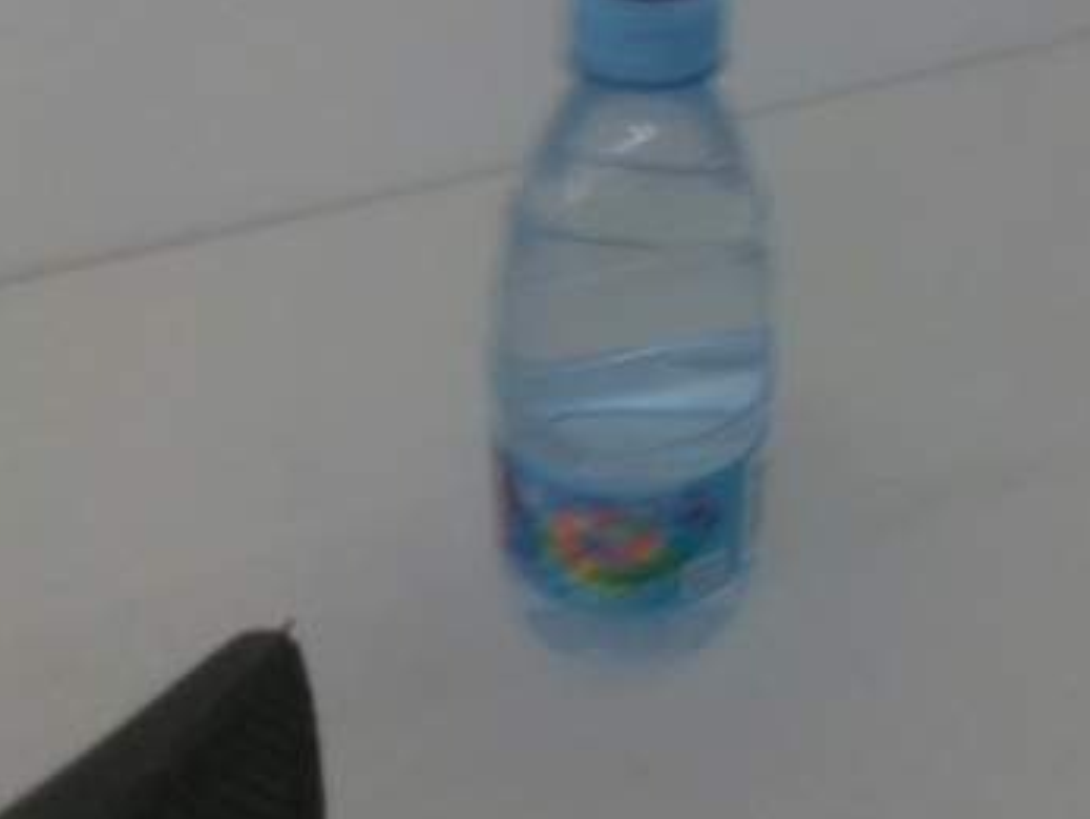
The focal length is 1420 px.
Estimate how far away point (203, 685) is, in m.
0.105
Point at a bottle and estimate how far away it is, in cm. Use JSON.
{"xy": [631, 354], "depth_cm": 28.4}
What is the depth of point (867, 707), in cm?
35.8
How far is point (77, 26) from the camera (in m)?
0.447
